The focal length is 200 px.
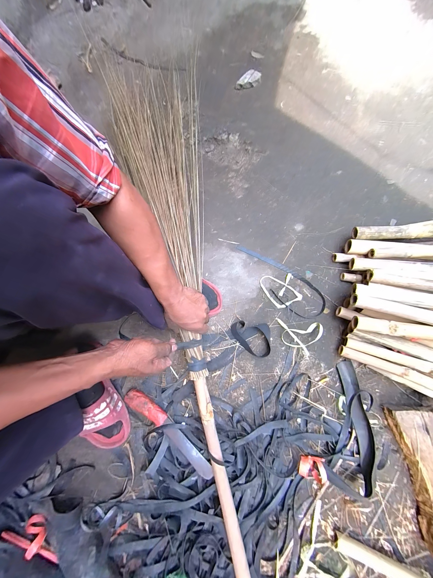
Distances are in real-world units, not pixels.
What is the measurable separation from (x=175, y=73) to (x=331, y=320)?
994 mm

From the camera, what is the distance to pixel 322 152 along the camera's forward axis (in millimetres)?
692

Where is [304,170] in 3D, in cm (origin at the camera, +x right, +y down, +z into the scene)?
(30.3, -40.9, 68.0)

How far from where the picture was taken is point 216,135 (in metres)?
0.703

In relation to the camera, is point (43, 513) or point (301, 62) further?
point (301, 62)

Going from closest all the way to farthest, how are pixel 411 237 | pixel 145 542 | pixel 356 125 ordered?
1. pixel 145 542
2. pixel 411 237
3. pixel 356 125

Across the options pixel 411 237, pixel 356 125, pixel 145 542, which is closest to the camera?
pixel 145 542

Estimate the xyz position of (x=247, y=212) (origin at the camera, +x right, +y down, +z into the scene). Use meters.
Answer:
(0.099, -0.246, 0.634)

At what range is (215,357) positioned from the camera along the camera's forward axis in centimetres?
55.1

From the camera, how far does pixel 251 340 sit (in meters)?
0.560

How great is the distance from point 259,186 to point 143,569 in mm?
1032

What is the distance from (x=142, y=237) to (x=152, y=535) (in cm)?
68.7

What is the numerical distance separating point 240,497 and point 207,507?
8.4 cm

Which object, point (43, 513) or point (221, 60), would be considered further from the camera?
point (221, 60)

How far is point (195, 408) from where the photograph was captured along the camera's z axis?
0.530 m

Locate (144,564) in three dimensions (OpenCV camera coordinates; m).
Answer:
(-0.162, 0.620, 0.443)

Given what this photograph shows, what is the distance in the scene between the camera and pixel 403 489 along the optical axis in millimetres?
485

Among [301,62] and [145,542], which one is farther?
[301,62]

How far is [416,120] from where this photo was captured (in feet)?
2.356

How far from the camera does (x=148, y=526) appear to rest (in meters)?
0.482

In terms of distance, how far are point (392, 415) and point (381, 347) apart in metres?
0.167

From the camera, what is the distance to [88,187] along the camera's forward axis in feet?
0.819

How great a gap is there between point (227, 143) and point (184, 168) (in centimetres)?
31.6
